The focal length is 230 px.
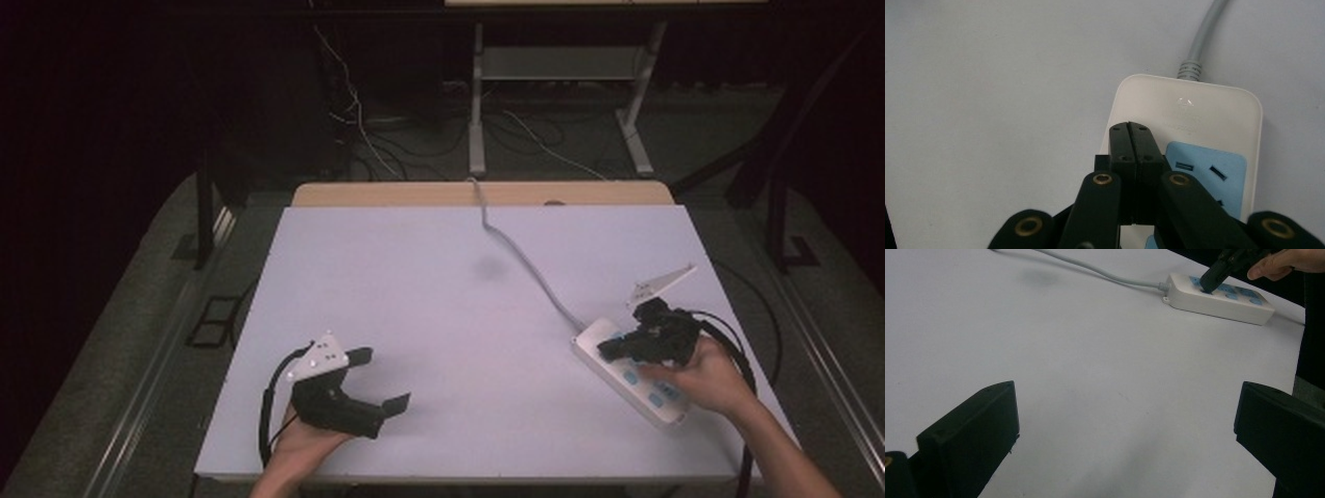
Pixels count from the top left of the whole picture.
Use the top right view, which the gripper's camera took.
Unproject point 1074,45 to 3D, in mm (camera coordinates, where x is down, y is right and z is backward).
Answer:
(-58, -23, -171)

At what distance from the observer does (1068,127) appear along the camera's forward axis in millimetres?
153

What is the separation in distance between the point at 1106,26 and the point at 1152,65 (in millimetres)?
48

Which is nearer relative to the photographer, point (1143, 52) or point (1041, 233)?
point (1041, 233)

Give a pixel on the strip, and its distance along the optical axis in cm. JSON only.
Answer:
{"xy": [1191, 110], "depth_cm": 11.1}

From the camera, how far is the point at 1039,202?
142 millimetres

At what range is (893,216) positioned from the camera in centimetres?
16.1

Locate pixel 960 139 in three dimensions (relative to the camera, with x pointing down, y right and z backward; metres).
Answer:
(0.011, -0.106, -0.168)

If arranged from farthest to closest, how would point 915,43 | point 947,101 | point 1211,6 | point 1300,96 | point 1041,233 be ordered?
point 915,43 > point 947,101 > point 1211,6 > point 1300,96 > point 1041,233

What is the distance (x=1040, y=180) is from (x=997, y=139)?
0.147 ft

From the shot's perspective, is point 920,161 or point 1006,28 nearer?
point 920,161

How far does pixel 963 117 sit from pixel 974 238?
8.5cm

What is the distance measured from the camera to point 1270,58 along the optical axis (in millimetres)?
138

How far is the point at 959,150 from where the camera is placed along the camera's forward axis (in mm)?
165

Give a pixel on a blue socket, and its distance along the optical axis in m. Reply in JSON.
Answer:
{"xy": [1205, 174], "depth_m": 0.101}

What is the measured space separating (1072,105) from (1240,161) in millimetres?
103

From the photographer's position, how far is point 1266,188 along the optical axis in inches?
4.73

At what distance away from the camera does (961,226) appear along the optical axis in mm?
148

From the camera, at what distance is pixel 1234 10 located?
0.15 m
